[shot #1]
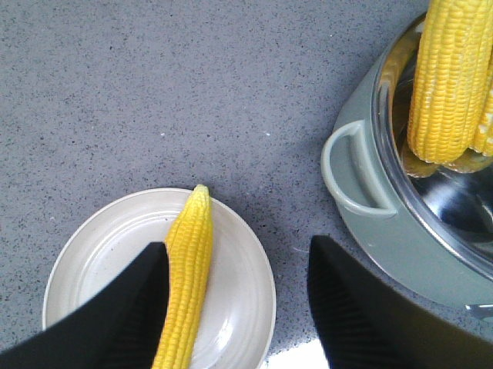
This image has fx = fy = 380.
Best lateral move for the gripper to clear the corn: left.
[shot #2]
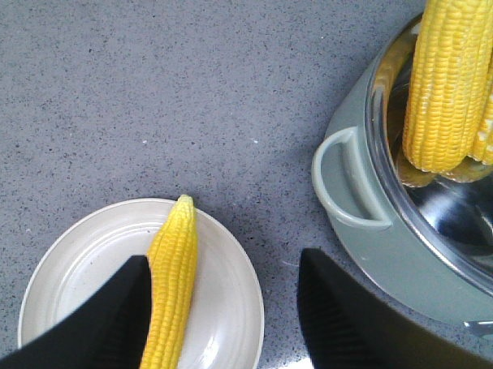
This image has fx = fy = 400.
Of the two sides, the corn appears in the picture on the right.
